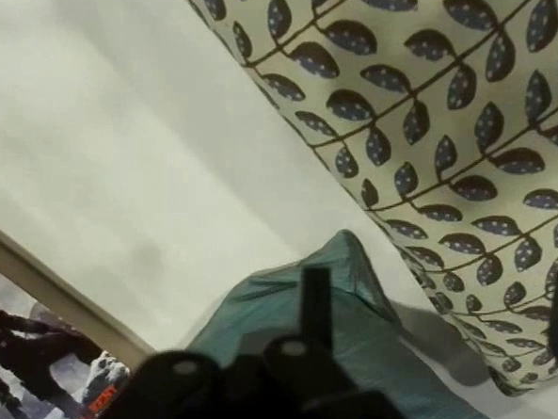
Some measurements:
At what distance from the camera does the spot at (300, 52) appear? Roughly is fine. 28 cm
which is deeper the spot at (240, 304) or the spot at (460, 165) The spot at (240, 304)
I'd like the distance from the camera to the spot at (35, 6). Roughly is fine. 42 cm
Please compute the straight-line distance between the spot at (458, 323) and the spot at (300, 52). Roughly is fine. 18 cm
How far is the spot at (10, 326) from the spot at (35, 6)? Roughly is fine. 20 cm
